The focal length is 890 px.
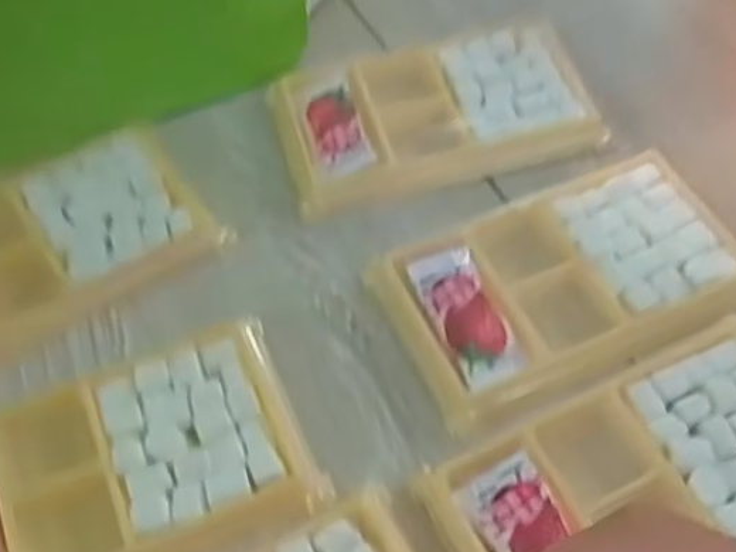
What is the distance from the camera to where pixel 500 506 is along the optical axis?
0.28 meters

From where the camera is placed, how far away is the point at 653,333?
0.32 metres

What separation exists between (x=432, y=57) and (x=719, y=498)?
229 mm

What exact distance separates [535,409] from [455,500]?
0.168 feet

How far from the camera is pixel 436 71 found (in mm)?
403

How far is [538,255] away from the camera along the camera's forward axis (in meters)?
0.34

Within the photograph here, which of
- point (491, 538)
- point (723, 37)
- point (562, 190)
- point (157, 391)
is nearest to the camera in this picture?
point (491, 538)

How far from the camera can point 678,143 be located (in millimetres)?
383

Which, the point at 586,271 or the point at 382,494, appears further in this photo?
the point at 586,271

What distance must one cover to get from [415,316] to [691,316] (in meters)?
0.10

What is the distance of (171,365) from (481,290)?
116 millimetres

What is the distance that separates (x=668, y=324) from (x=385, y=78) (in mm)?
167

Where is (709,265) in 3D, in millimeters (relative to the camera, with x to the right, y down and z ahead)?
(130, -4, 334)

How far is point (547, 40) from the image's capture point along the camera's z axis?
0.42 m

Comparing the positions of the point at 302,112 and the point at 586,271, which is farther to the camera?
the point at 302,112

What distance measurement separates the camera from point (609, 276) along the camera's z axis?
1.097ft

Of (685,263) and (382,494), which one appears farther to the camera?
(685,263)

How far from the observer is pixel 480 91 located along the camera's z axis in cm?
39.8

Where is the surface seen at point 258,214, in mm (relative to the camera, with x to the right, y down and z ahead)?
(-46, -26, 374)

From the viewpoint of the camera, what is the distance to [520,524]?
0.28 metres

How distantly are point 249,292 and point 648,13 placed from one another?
0.26 metres

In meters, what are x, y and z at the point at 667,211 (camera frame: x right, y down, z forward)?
(0.120, -0.026, 0.352)

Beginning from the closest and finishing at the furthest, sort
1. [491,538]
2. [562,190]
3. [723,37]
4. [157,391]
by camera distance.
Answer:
[491,538] < [157,391] < [562,190] < [723,37]
